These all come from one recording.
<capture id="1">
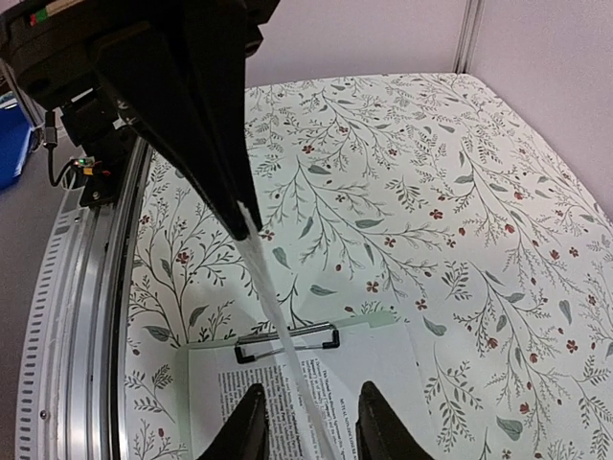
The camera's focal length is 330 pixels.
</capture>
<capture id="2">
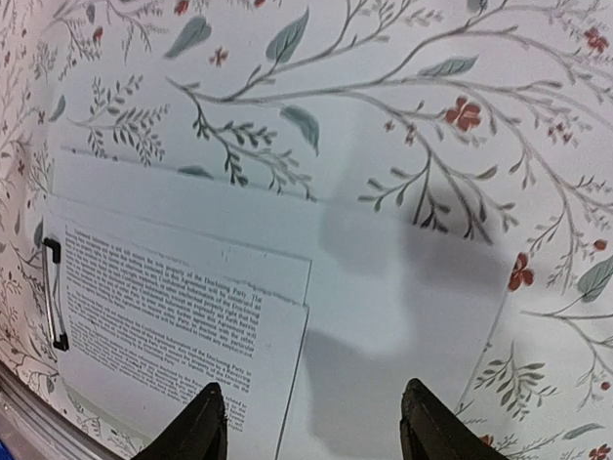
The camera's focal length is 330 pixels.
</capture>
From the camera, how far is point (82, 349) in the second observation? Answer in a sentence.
It's 21.8cm away.
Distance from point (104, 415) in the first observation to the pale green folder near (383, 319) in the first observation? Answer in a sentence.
I get 29.7cm.
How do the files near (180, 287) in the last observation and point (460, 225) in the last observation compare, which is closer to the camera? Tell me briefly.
Point (460, 225) in the last observation, I think.
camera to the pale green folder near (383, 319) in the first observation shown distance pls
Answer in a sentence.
It's 30.7cm away.
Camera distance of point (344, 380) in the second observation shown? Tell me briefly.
16.1cm, roughly.
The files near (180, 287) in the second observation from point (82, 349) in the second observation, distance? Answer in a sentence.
I get 13.5cm.
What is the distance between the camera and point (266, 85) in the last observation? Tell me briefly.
15.1cm or so.
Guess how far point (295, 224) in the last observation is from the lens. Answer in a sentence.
Its depth is about 15.7cm.
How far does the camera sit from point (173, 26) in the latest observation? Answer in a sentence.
The depth is 16.0cm.
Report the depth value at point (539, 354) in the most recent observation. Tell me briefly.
Around 13.2cm.
